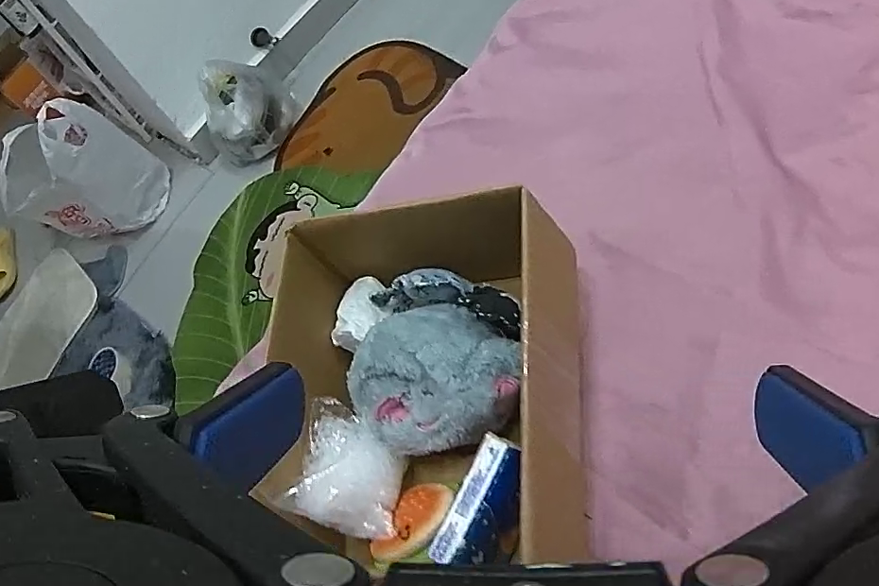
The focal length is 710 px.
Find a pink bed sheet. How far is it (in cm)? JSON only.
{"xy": [871, 132], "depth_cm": 41.9}
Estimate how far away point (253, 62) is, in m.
1.386
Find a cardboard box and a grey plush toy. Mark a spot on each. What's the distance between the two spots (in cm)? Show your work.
Cardboard box: pixel (498, 238), depth ~ 40.1 cm
Grey plush toy: pixel (436, 379), depth ~ 34.7 cm
Gap in the image plane ~ 7.5 cm
Depth gap = 40.1 - 34.7 = 5.4 cm
Total distance = sqrt(gap in the image plane**2 + depth gap**2) = sqrt(7.5**2 + 5.4**2) = 9.2 cm
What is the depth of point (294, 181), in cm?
124.4
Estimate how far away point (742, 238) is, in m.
0.406
